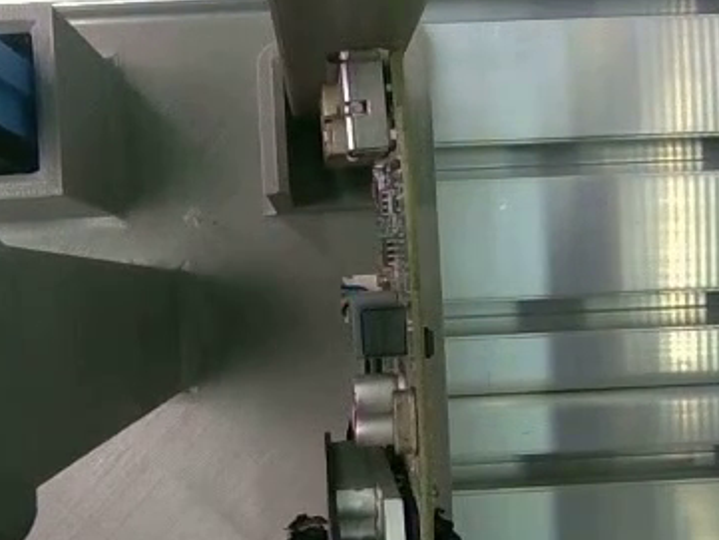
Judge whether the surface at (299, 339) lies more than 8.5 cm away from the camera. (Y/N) Y
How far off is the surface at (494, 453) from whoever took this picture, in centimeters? 20.1 cm, roughly.
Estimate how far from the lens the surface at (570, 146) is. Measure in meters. Looks like 0.202 m.
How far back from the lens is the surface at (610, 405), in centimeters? It's roughly 20.1 cm from the lens.
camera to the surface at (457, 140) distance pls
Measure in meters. That's 0.202 m.
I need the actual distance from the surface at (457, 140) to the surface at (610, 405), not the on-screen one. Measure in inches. About 3.1 in, straight-line.
